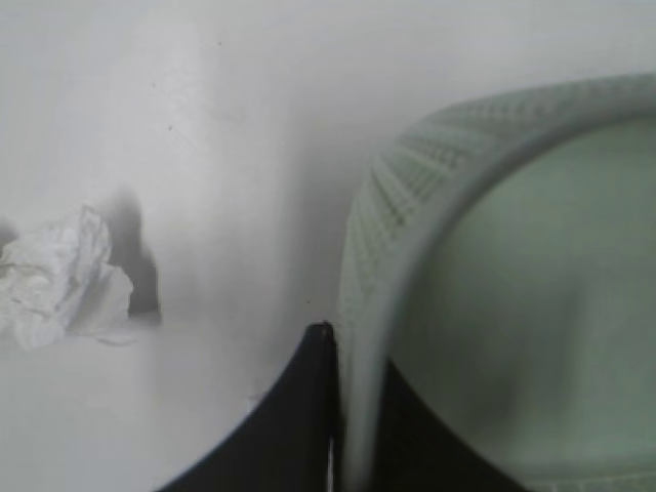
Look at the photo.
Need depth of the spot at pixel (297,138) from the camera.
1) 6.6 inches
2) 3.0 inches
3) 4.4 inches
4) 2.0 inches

1)

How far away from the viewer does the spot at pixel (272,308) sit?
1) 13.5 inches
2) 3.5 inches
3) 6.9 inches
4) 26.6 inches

3)

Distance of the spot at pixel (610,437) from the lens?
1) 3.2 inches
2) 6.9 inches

2)

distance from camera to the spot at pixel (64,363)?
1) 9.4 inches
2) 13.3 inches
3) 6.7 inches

3)

